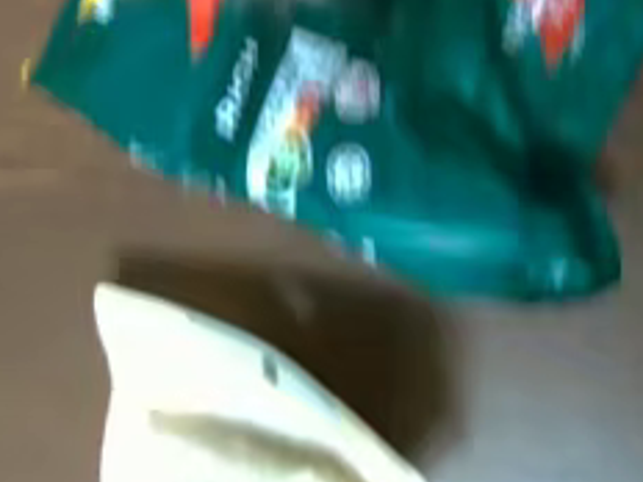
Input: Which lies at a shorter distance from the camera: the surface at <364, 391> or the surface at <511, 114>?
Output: the surface at <511, 114>
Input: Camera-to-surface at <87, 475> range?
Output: 35.7 centimetres
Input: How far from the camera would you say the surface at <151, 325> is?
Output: 32.2 centimetres
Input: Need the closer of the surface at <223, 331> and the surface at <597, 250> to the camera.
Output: the surface at <597, 250>
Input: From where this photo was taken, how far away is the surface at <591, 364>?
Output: 31.1 centimetres
